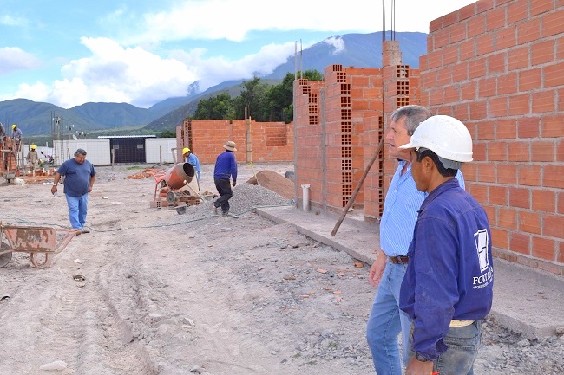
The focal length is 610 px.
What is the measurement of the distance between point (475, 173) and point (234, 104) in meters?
54.8

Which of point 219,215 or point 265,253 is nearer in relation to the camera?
point 265,253

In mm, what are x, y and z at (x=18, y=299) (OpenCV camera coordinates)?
(-2916, 1240, 6727)

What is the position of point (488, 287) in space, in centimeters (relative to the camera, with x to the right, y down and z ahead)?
(80, 39, 235)

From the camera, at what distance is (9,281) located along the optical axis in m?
7.70

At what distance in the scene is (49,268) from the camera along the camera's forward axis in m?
8.54

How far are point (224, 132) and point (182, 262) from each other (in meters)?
24.4

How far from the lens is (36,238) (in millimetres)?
8234

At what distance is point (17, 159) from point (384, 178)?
27.0 meters

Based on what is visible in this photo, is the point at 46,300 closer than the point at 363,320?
No

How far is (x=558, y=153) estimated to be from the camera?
214 inches

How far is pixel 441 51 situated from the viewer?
7.08m

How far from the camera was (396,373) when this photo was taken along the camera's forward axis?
3.23 m

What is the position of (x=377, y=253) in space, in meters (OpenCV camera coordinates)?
(1.18, 0.82, 7.53)

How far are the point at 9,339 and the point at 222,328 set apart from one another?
74.5 inches

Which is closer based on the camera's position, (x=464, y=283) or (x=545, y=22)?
(x=464, y=283)

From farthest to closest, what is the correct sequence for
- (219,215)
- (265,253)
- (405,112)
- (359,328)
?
(219,215), (265,253), (359,328), (405,112)

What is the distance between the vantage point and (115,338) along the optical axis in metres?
5.64

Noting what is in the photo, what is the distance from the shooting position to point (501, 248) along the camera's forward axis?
6.22 metres

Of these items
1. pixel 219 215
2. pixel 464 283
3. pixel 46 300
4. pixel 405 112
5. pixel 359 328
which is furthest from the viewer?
pixel 219 215

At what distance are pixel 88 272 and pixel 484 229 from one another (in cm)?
725

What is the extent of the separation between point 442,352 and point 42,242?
23.4 feet

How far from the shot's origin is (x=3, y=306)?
21.3ft
